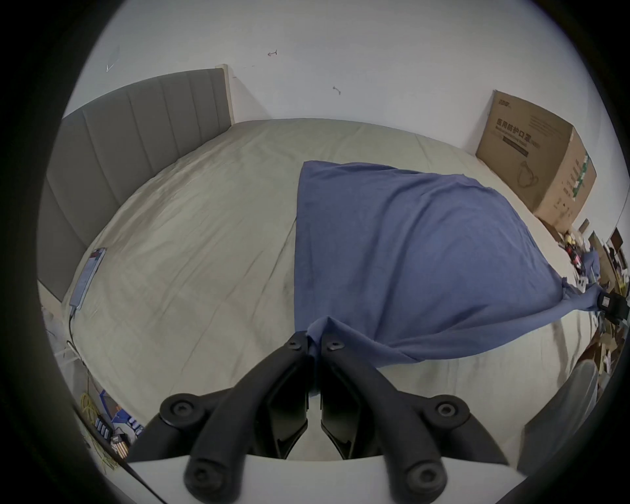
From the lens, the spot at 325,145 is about 0.50 m away.
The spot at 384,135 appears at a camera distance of 0.66 m.
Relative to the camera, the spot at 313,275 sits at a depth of 0.21 m.
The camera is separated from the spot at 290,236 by 0.26 m.
